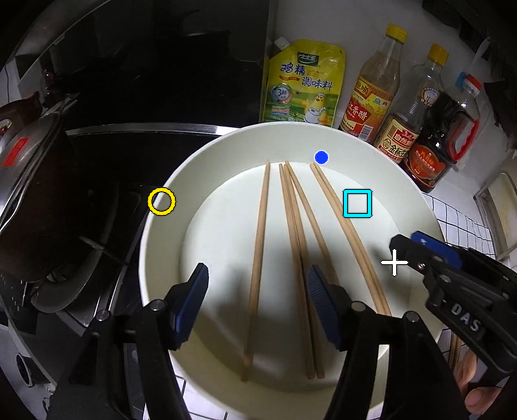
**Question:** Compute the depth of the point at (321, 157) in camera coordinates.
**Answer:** 0.24 metres.

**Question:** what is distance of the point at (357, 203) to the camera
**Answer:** 0.23 metres.

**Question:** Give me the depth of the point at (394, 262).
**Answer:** 0.19 metres.

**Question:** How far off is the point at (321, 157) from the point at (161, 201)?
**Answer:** 0.20 metres.

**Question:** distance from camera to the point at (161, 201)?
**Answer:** 0.14 metres.

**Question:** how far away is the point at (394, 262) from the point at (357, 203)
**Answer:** 0.09 metres.

